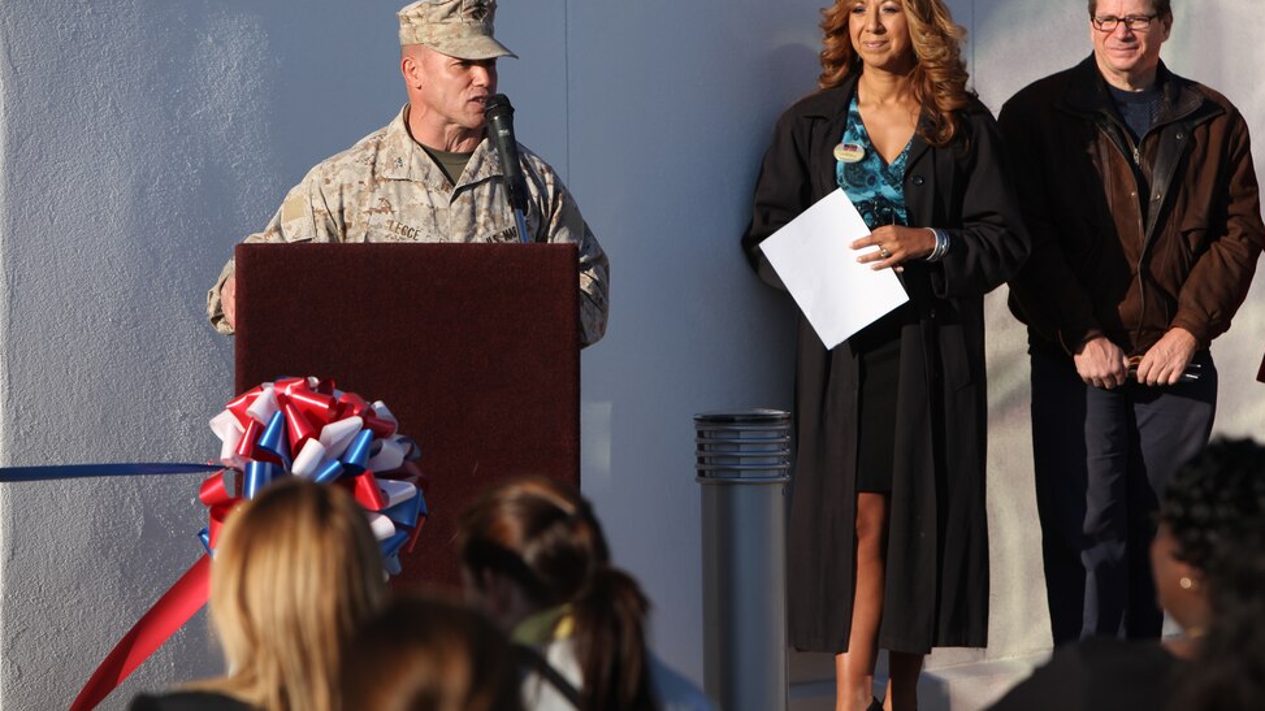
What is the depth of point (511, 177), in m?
7.883
